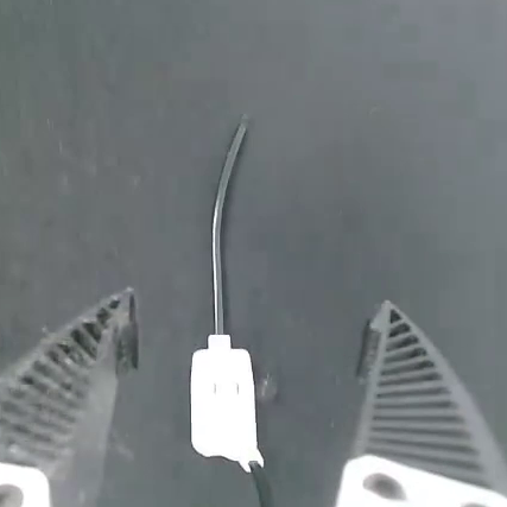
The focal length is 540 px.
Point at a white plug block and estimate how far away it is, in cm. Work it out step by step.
Position in the image: (223, 422)
Edge pixels: (213, 335), (228, 459)
Size in the image = √((228 - 213)² + (459 - 335)²) = 125 px
Actual size ≈ 6.2 cm
Distance from the camera = focal length × actual size / size in the image = 540 × 6.2 / 125 = 26.8 cm
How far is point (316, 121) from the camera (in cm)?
35.1
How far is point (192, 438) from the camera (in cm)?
28.1
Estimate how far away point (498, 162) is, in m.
0.385
